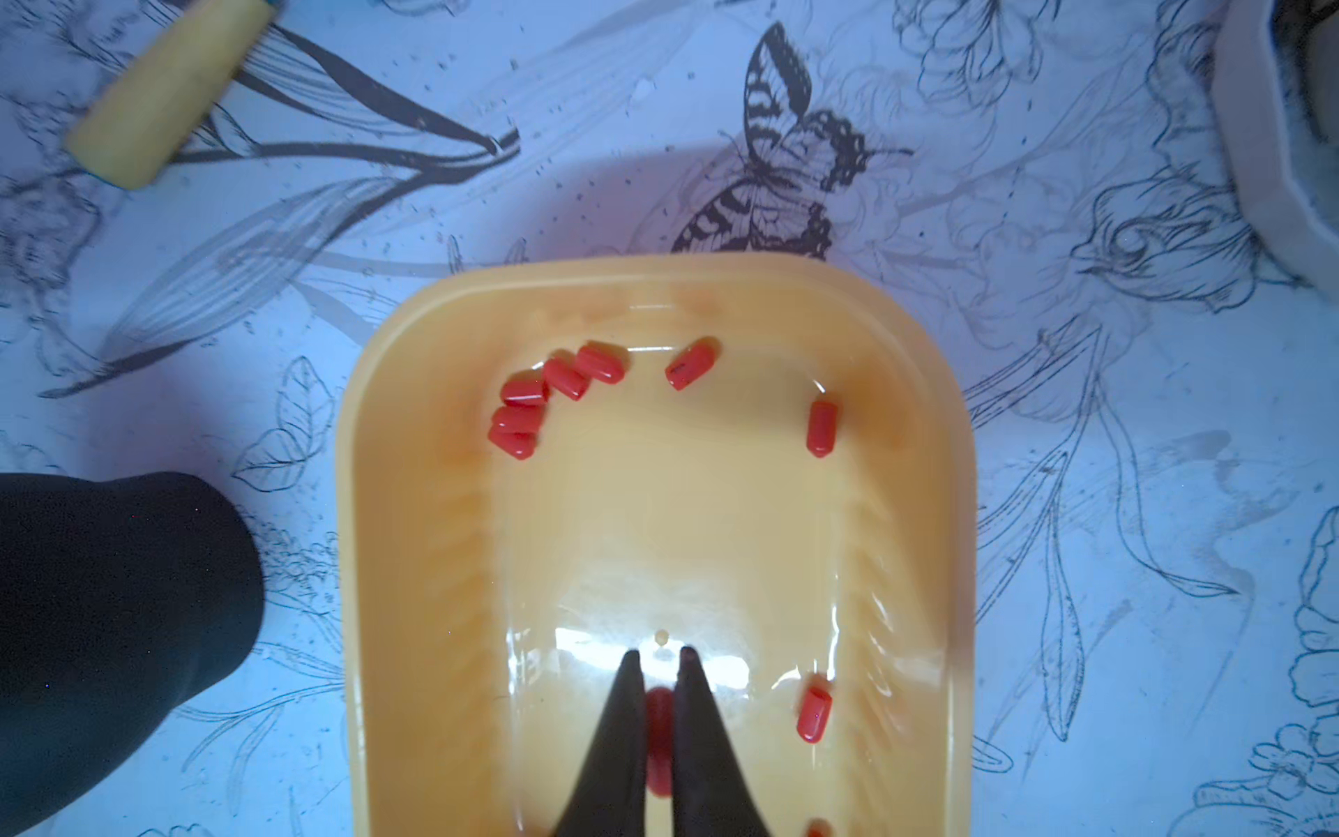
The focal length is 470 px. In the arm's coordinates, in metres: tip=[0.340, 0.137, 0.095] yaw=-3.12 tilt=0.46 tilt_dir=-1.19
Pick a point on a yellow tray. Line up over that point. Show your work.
Yellow tray: at (653, 521)
Spot straight below the gripper: (699, 542)
Error right in the picture ≈ -0.018 m
Error up in the picture ≈ 0.007 m
Picture right, in the arm's axes = (cos(yaw), sin(yaw)) = (cos(-3.12), sin(-3.12)) = (-1.000, -0.022)
Picture up, in the arm's axes = (-sin(yaw), cos(yaw)) = (0.022, -1.000)
Move = error right * picture right + error up * picture up = -0.018 * (-1.000, -0.022) + 0.007 * (0.022, -1.000) = (0.018, -0.007) m
New position = tip + move = (0.340, 0.137) + (0.018, -0.007) = (0.358, 0.130) m
Distance to move = sqrt(0.018^2 + (-0.007)^2) = 0.019 m
Already lined up (within 0.02 m)? 0.019 < 0.02, so yes
